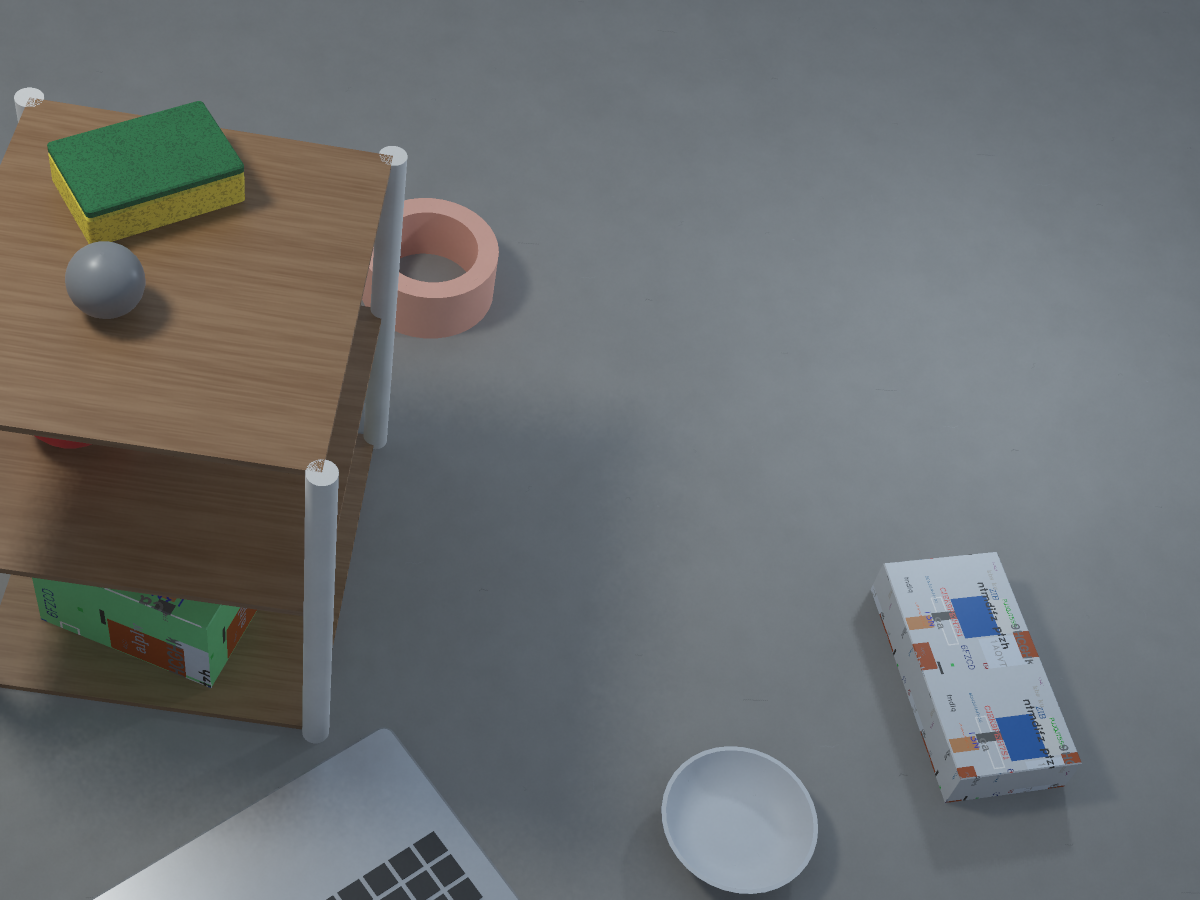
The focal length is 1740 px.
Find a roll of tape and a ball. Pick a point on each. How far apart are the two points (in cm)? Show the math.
Roll of tape: at (455, 244), depth ~ 141.9 cm
Ball: at (105, 280), depth ~ 94.1 cm
Offset in the image plane ~ 16.8 cm
Depth offset = 141.9 - 94.1 = 47.8 cm
Total distance = sqrt(offset in the image plane**2 + depth offset**2) = sqrt(16.8**2 + 47.8**2) = 50.7 cm
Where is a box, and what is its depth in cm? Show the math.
Location: (973, 677)
Edges: (935, 558), (1016, 792)
Size in the image = sqrt((1016 - 935)**2 + (792 - 558)**2) = 248 px
True size ~ 17.9 cm
Depth = focal length * true size / size in the image = 1740 * 17.9 / 248 = 125.6 cm
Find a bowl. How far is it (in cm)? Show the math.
Location: (739, 820)
Edges: (683, 763), (796, 876)
Size in the image = sqrt((796 - 683)**2 + (876 - 763)**2) = 160 px
True size ~ 10.4 cm
Depth = focal length * true size / size in the image = 1740 * 10.4 / 160 = 113.1 cm
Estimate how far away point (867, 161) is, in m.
1.582
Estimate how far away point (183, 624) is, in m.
1.108
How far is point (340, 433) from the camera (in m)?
1.126
